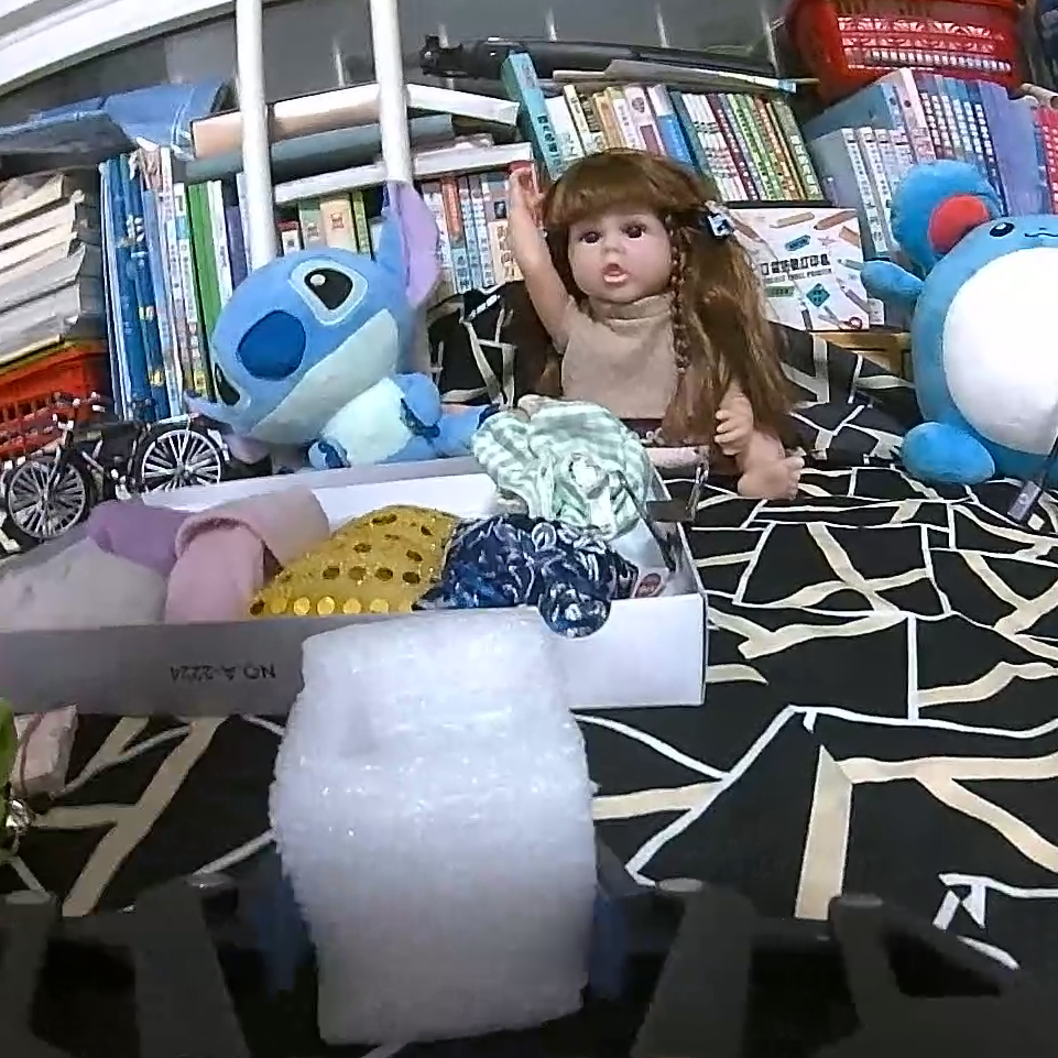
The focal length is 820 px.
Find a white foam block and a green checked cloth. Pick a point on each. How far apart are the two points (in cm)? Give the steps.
White foam block: pixel (431, 803), depth ≈ 11.8 cm
Green checked cloth: pixel (559, 460), depth ≈ 32.9 cm
Difference in the image plane ≈ 11.2 cm
Depth difference = 32.9 - 11.8 = 21.1 cm
Straight-line distance = sqrt(difference in the image plane^2 + depth difference^2) = sqrt(11.2^2 + 21.1^2) = 23.9 cm
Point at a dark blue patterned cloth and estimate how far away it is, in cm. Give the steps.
Position in the image: (510, 559)
Edges: (444, 558), (632, 591)
Apparent size = sqrt((632 - 444)^2 + (591 - 558)^2) = 191 px
True size ≈ 6.6 cm
Depth = focal length * true size / apparent size = 820 * 6.6 / 191 = 28.3 cm
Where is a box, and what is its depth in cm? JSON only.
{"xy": [645, 658], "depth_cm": 23.5}
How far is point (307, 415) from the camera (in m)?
0.515
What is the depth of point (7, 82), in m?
0.692
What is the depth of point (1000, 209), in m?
0.422
